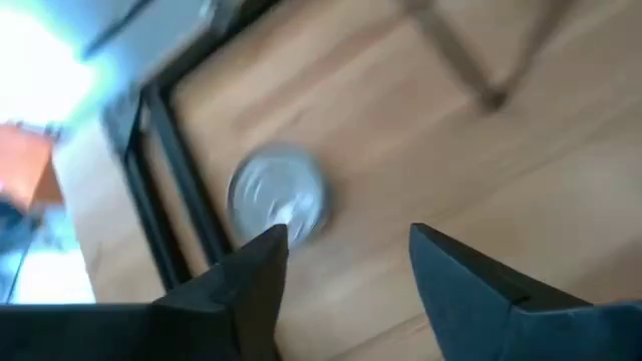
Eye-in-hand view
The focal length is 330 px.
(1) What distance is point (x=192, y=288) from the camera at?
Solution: Roughly 2.5 inches
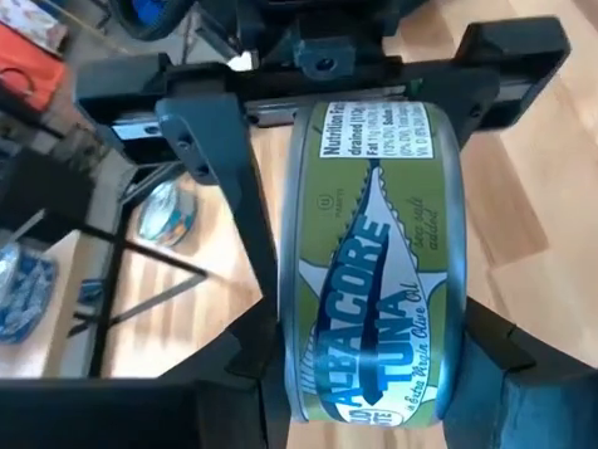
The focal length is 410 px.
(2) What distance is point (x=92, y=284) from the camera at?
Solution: Roughly 24.1 inches
